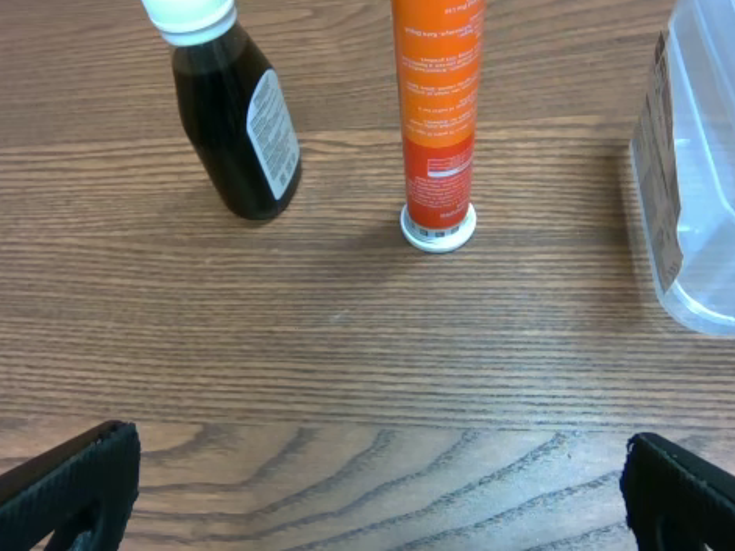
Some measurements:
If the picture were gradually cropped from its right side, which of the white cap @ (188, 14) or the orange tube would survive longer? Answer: the white cap
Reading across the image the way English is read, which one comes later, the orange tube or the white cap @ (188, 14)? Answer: the orange tube
